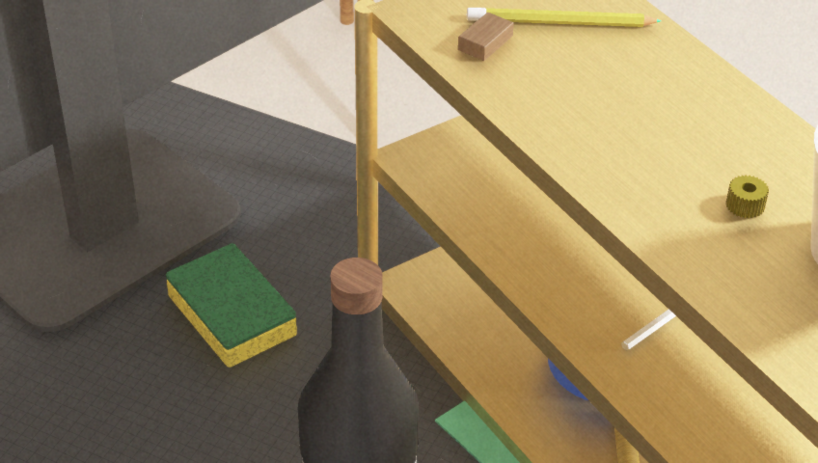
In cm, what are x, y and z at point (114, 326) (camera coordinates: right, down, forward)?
(-24.2, 7.8, 128.2)

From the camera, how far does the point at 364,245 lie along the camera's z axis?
4.150 ft

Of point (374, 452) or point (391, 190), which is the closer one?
point (374, 452)

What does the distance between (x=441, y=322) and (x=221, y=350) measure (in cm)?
17.8

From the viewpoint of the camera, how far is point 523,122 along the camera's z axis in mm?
1021

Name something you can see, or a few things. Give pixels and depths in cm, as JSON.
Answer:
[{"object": "block", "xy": [485, 36], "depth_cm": 107.0}, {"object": "bottle", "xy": [358, 382], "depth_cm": 93.5}]

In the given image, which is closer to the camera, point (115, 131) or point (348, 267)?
point (348, 267)

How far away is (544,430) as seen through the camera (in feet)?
3.886

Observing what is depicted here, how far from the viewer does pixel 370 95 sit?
1160 mm

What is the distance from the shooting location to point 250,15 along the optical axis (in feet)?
4.492

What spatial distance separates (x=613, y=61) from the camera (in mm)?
1071

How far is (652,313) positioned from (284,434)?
30.6cm

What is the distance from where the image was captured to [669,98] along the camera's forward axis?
104.1 centimetres

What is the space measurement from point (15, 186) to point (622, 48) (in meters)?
0.594

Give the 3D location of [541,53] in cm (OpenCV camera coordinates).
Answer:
(9.1, -12.3, 107.7)

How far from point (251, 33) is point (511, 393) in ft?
1.343

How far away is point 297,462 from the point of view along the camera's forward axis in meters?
1.181

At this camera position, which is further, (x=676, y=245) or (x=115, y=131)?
(x=115, y=131)
